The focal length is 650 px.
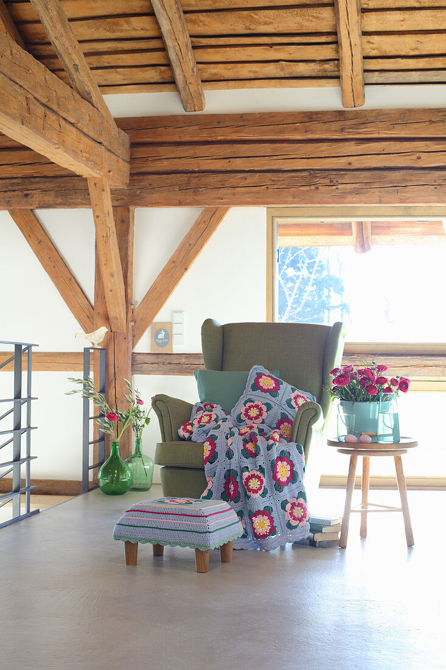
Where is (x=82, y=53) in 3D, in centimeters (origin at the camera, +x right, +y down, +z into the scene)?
(-90, -180, 416)

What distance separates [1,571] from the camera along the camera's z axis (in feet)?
9.28

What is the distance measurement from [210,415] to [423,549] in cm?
128

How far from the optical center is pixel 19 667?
1.89 meters

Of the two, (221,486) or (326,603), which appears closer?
(326,603)

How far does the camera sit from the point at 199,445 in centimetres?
341

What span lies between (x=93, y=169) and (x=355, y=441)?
2.50 m

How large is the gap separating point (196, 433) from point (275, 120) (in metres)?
2.63

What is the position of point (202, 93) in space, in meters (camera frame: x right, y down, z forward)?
(-0.15, -1.82, 4.88)

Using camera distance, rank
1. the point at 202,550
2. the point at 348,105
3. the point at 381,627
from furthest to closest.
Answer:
the point at 348,105 > the point at 202,550 > the point at 381,627

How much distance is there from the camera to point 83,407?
4.84 metres

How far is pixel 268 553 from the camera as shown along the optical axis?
124 inches

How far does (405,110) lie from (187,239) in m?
1.90

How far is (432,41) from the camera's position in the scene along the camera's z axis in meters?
4.42

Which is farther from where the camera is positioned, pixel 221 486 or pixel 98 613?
pixel 221 486

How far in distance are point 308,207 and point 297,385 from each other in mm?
1861

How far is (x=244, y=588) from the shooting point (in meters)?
2.61

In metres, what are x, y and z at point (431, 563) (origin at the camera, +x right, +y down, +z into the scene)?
(0.95, 1.04, 2.96)

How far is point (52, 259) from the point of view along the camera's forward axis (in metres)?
5.25

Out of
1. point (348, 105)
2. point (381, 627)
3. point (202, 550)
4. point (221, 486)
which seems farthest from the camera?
point (348, 105)

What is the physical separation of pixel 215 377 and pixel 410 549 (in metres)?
1.41

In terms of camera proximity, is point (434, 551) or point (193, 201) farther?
point (193, 201)

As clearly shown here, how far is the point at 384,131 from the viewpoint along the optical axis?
4.82m
